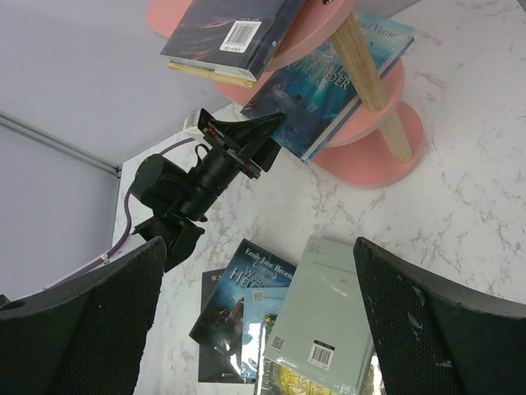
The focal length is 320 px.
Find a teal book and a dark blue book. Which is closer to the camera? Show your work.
Teal book: at (320, 336), depth: about 48.4 cm
Dark blue book: at (255, 267), depth: about 62.1 cm
Depths: 48.4 < 62.1
Closer: teal book
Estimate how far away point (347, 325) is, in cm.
47.8
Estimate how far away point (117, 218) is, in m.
1.014
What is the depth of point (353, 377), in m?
0.440
